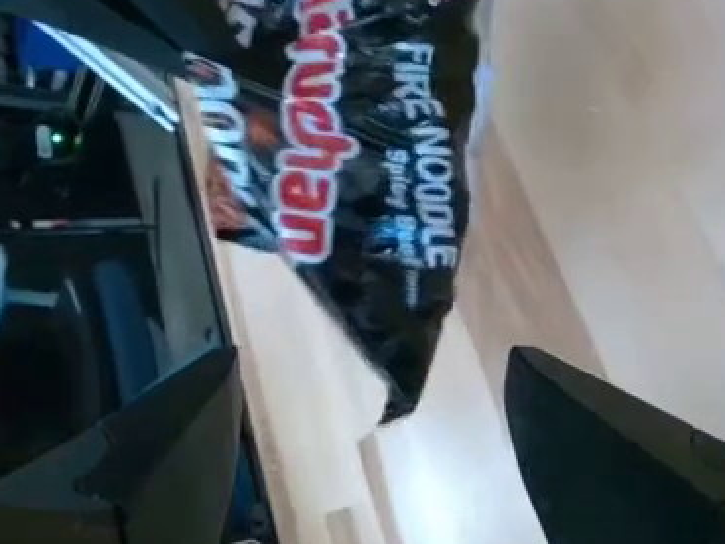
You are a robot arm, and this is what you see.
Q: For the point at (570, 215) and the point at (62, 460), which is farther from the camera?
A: point at (570, 215)
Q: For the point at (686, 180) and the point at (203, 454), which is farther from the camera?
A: point at (686, 180)
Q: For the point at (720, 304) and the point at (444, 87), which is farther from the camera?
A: point at (720, 304)
